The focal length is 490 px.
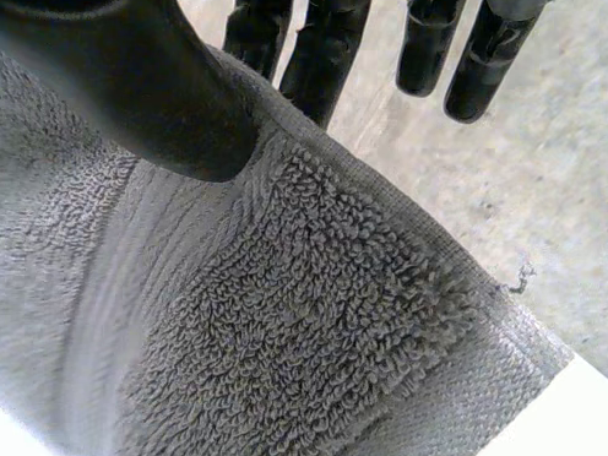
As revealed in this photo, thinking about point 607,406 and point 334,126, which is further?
point 334,126

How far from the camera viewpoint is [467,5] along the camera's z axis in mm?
622

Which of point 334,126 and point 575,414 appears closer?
point 575,414

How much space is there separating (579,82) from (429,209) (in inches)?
9.16

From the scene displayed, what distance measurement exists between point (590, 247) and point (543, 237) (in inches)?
1.97

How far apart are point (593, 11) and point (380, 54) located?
10.23 inches

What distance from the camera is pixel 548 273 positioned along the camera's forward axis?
613 mm

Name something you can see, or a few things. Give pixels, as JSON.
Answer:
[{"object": "towel", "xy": [292, 349]}]

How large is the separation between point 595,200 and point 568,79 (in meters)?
0.144

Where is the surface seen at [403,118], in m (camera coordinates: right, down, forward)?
(0.141, -0.155, 0.692)

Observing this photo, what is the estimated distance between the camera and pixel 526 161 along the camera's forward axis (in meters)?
0.609

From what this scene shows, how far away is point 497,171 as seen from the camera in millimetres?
631

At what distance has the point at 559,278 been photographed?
0.606 m

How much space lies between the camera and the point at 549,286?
0.614 m

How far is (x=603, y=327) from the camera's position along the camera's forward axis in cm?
58.6

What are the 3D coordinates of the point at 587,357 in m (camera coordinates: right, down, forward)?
(0.341, 0.156, 0.600)

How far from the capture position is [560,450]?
1.497 ft
